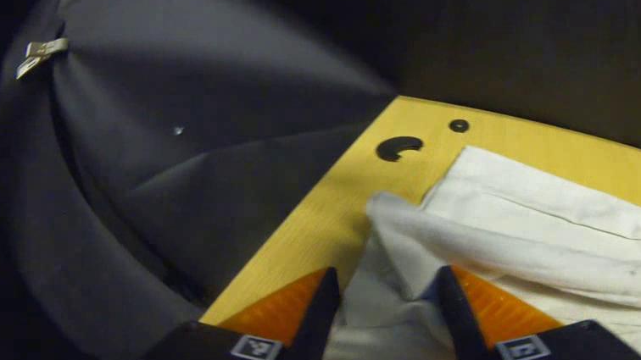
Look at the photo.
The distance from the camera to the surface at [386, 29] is 7.9 inches.
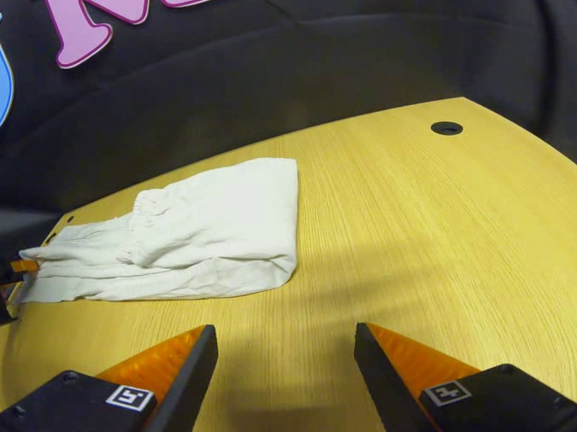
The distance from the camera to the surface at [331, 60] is 16.0 inches.
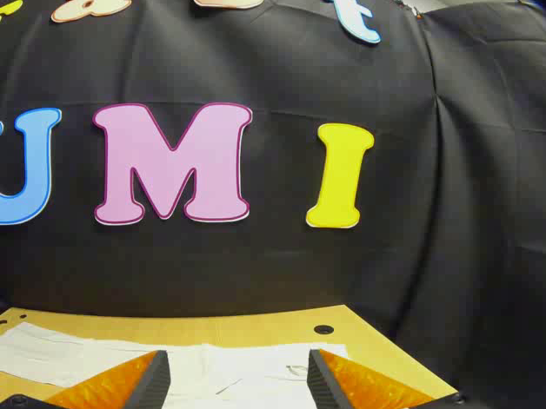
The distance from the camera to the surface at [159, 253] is 25.0 inches.
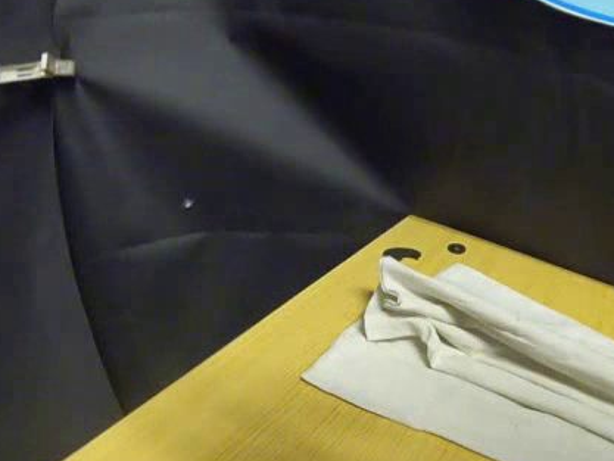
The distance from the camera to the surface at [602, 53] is 13.4 inches.
